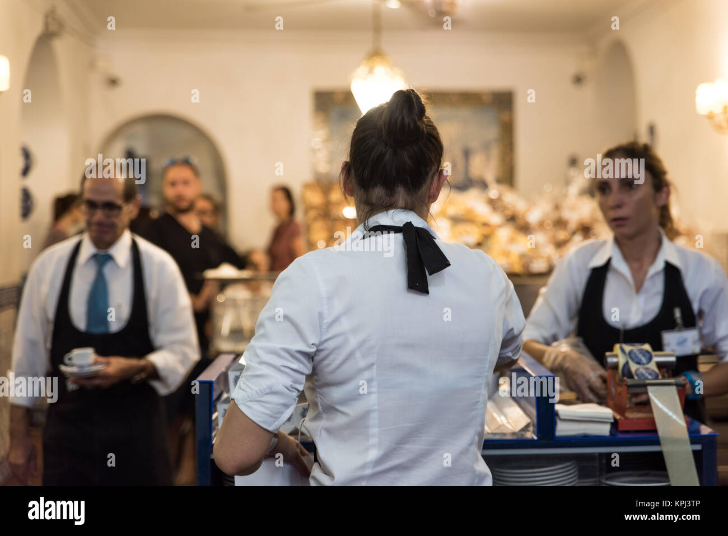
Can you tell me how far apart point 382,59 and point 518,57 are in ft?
13.4

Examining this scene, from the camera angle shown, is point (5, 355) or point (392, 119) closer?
point (392, 119)

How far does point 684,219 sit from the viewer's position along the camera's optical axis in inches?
249

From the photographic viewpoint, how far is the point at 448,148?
854 centimetres

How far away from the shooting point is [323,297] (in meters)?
1.25

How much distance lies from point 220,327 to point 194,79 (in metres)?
5.13

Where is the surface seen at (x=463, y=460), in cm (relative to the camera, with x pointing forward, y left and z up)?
(135, -19, -38)

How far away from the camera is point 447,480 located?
1347mm

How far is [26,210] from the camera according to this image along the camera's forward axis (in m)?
5.82

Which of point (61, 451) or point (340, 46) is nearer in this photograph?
point (61, 451)

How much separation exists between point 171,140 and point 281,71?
5.19 feet

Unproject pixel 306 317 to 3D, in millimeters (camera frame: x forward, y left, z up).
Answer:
(1243, 104, -89)

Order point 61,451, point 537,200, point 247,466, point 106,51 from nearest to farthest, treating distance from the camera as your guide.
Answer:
point 247,466
point 61,451
point 537,200
point 106,51

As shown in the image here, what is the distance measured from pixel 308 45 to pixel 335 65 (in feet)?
1.35

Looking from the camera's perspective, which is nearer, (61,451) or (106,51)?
(61,451)

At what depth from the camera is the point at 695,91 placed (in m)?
5.98

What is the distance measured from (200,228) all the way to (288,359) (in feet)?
11.8

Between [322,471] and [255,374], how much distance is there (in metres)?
0.28

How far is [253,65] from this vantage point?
8359 mm

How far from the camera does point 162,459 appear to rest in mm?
2789

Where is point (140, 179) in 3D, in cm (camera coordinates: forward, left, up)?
(744, 241, 95)

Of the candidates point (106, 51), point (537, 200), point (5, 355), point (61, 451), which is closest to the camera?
point (61, 451)

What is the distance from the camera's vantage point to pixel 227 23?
7875 millimetres
